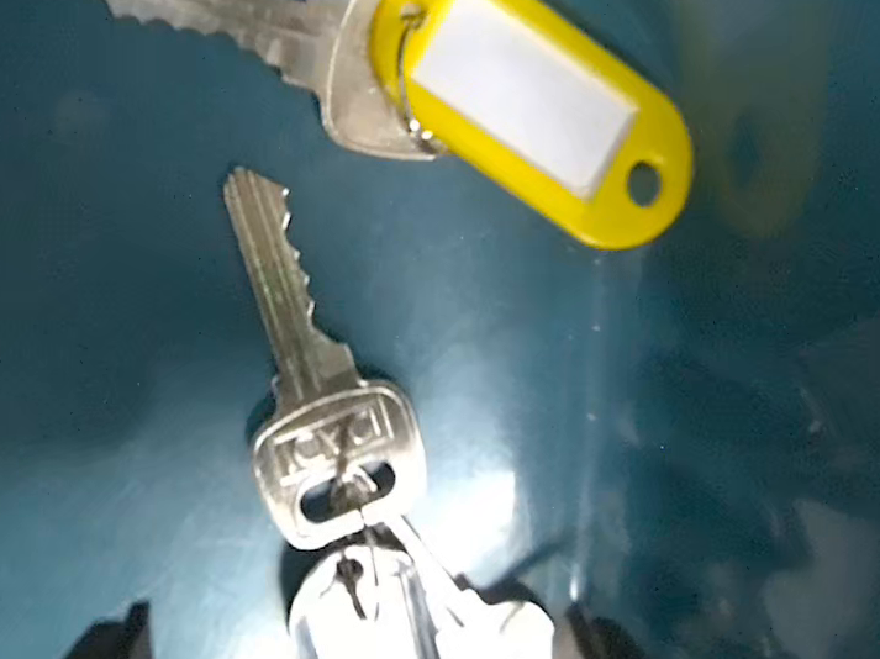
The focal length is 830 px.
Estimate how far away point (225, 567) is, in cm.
12.5
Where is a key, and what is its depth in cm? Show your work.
Location: (335, 454)
Opposite edges: (227, 178), (365, 524)
Span in the image = √((365 − 227)² + (524 − 178)²) = 373 px
True span ≈ 5.2 cm
Depth = focal length × true span ÷ span in the image = 830 × 5.2 ÷ 373 = 11.6 cm
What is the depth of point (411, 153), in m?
0.12
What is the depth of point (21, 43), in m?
0.11
